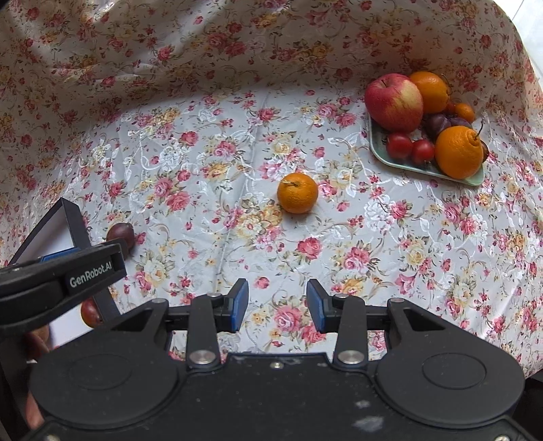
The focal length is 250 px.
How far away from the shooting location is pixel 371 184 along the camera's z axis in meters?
0.283

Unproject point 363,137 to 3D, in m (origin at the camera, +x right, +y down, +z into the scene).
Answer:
(0.107, -0.108, 0.297)

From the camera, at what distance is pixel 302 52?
11.29 inches

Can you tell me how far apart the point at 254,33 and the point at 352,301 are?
0.323m

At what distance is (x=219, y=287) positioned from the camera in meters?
0.253

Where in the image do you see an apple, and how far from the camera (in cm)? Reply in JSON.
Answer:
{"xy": [393, 102], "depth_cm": 24.1}

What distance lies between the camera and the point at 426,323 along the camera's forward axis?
0.230 feet

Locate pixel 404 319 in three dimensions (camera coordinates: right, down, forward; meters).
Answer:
(0.042, 0.032, 0.073)

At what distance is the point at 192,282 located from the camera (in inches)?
10.12

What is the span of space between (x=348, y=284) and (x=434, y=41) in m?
0.342

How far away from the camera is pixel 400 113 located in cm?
24.5

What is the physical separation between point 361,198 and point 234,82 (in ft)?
0.815

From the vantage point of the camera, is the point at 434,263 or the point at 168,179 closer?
the point at 434,263

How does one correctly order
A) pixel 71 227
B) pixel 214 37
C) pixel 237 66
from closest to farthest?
pixel 71 227 < pixel 214 37 < pixel 237 66

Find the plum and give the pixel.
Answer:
(119,234)

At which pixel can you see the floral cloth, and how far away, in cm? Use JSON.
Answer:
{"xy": [221, 142], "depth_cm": 30.4}

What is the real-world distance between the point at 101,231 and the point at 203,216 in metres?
0.150

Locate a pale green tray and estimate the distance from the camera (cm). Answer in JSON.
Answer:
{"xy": [428, 171], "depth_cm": 27.8}

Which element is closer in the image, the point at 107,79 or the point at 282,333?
the point at 282,333

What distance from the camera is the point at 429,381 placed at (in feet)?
0.139

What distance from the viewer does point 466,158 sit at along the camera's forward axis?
0.763 feet
